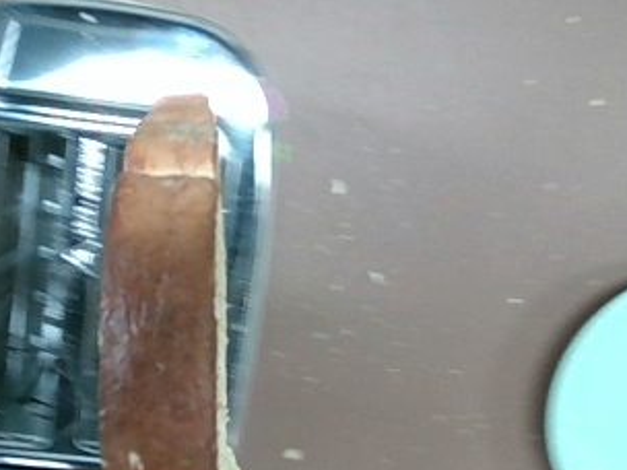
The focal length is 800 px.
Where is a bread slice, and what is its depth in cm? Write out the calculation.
Pixel: (170, 466)
Opposite edges: (99, 355), (224, 348)
Apparent size = sqrt((224 - 99)^2 + (355 - 348)^2) = 125 px
True size ≈ 1.9 cm
Depth = focal length * true size / apparent size = 800 * 1.9 / 125 = 12.2 cm
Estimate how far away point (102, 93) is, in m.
0.327
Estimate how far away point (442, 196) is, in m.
0.532
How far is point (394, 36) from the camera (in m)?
0.513
